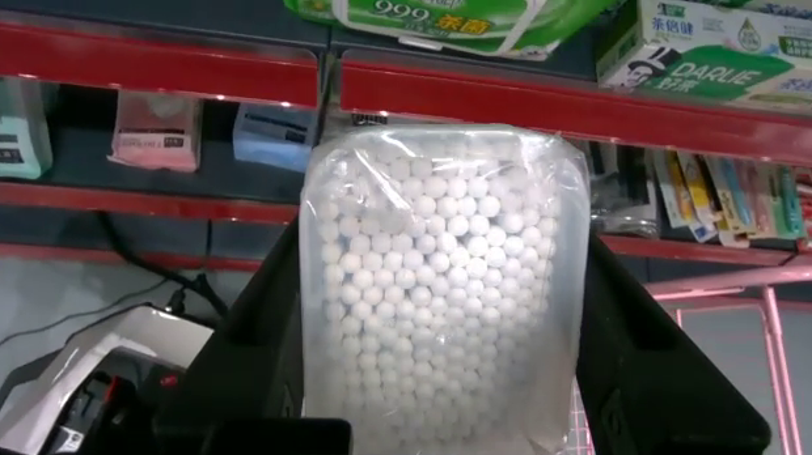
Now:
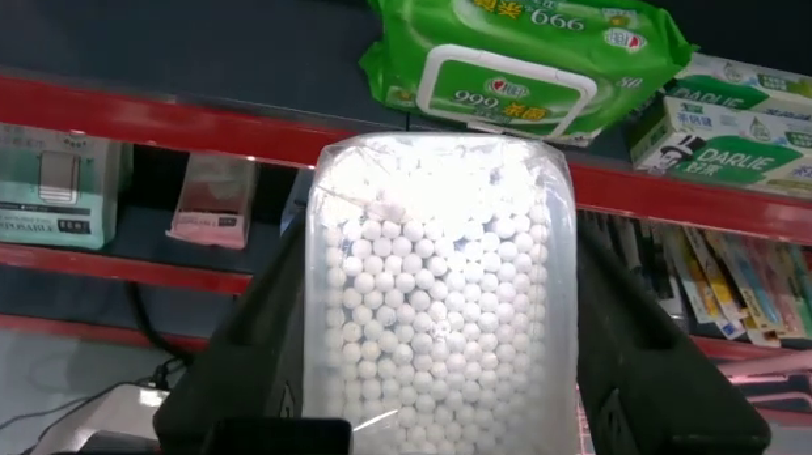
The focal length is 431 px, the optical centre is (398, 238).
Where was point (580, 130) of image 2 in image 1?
[533, 43]
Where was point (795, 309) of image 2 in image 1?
[770, 209]
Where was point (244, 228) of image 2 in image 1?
[193, 148]
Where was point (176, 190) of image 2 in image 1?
[112, 107]
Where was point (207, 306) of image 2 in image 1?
[179, 223]
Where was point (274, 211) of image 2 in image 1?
[224, 126]
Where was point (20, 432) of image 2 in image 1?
[20, 346]
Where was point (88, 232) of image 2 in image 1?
[20, 160]
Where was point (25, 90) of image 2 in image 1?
out of view
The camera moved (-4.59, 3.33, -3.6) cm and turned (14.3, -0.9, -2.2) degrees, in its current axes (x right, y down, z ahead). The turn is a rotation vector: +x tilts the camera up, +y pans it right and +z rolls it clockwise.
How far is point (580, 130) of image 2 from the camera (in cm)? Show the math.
Match in image 1: (533, 43)
Lens distortion: small
With the camera's turn undone = (533, 43) rotated by (-14.3, 0.9, 2.2) degrees = (535, 166)
Disparity in x = 535 - 580 = -45 px
Pixels from centre = 535 - 398 = 137 px
Depth = (focal length * move right - pixels from centre * move ahead) / disparity = (431 * (-4.59) - 137 * (-3.6)) / (-45) = (-1978.29 - (-493.2)) / (-45) = -1485.09 / (-45) = 33.0 cm
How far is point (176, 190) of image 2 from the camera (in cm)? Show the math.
Match in image 1: (112, 107)
Lens distortion: small
With the camera's turn undone = (112, 107) rotated by (-14.3, 0.9, 2.2) degrees = (137, 209)
Disparity in x = 137 - 176 = -39 px
Pixels from centre = 137 - 398 = -261 px
Depth = (focal length * move right - pixels from centre * move ahead) / disparity = (431 * (-4.59) - (-261) * (-3.6)) / (-39) = (-1978.29 - 939.6) / (-39) = -2917.89 / (-39) = 74.8 cm
